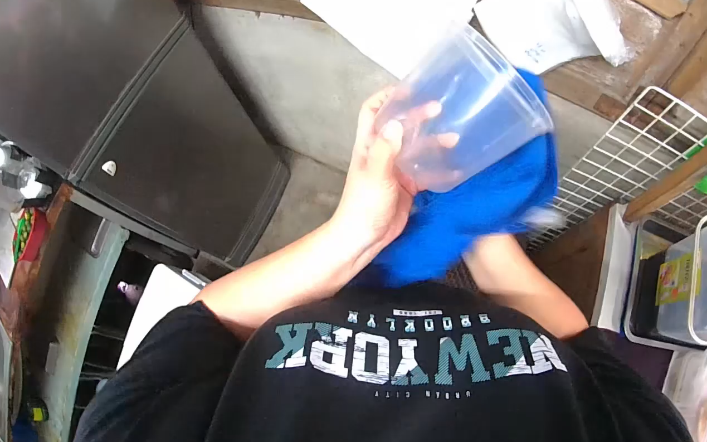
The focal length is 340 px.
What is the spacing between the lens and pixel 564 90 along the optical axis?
21.69 inches

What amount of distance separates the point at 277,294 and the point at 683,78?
2.421ft

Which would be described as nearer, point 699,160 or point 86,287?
point 699,160

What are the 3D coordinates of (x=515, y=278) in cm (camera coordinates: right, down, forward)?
(15.7, 5.9, 30.7)

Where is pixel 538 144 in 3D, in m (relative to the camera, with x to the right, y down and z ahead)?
(0.145, -0.058, 0.238)

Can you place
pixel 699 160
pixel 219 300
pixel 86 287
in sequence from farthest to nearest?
pixel 86 287 → pixel 699 160 → pixel 219 300

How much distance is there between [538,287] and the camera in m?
0.310

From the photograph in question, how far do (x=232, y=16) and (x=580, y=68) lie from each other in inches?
36.25

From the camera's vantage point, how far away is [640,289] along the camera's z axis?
0.569m

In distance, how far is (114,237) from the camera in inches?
42.68

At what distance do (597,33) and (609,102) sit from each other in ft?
0.819

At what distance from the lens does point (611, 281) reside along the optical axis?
591 mm

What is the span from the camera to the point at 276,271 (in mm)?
317

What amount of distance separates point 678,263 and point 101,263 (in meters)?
1.722

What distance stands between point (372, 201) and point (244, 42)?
93.2 cm

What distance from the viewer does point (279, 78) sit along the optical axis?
3.467 ft

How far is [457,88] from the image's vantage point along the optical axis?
11.48 inches

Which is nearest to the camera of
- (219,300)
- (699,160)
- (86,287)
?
(219,300)

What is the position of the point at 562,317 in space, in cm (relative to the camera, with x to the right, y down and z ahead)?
(22.5, 11.1, 31.5)

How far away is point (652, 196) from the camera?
1.792 feet

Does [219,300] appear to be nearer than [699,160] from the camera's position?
Yes

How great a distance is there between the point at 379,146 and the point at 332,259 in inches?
4.46
